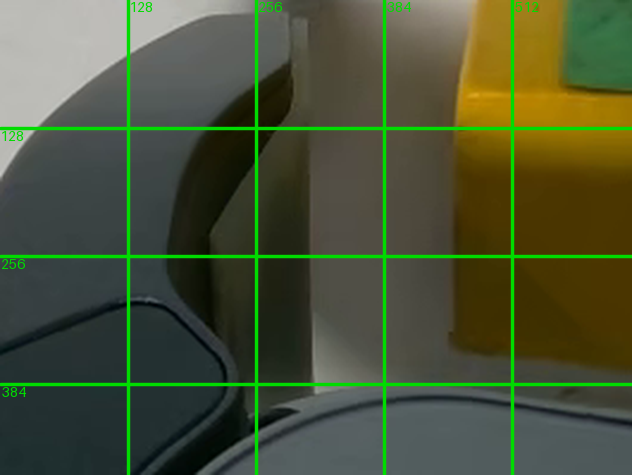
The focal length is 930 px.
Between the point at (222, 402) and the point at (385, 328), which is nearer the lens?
the point at (222, 402)
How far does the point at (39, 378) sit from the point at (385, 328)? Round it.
0.12 m
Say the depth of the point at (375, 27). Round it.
0.15 m
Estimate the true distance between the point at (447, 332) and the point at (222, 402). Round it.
0.11 m
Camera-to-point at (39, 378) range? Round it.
0.07 m
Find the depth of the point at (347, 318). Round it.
0.19 m
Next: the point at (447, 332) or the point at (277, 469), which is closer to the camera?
the point at (277, 469)
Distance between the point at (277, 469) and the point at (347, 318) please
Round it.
0.12 m
